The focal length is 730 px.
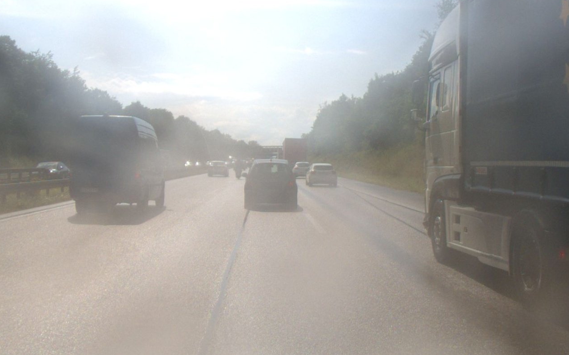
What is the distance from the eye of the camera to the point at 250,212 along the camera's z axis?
21.0 metres

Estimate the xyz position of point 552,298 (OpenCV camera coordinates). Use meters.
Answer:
(2.55, 1.10, 6.98)

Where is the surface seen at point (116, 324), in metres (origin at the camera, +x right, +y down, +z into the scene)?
(-1.54, 1.29, 6.69)

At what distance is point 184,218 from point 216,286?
10241 millimetres

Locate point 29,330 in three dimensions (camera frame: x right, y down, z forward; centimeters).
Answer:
(-225, 129, 644)

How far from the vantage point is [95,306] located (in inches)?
294

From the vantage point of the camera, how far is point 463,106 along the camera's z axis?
1030 cm

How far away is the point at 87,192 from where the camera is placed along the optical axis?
61.4 ft

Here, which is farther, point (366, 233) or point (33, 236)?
point (366, 233)

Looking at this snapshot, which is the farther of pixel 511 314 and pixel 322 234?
pixel 322 234

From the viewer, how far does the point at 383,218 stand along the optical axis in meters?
19.5

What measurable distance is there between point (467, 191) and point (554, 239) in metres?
2.52

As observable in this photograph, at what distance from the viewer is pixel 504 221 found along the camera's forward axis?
335 inches

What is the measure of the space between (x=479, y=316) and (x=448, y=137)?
169 inches

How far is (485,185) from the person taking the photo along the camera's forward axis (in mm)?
9224

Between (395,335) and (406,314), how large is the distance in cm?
101

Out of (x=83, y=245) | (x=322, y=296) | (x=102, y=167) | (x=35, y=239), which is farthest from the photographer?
(x=102, y=167)

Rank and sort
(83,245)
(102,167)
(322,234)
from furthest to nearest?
(102,167)
(322,234)
(83,245)

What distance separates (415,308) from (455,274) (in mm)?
2752

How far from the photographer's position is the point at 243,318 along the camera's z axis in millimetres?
6946

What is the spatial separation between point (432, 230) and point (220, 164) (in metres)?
57.7

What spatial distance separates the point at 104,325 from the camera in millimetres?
6674
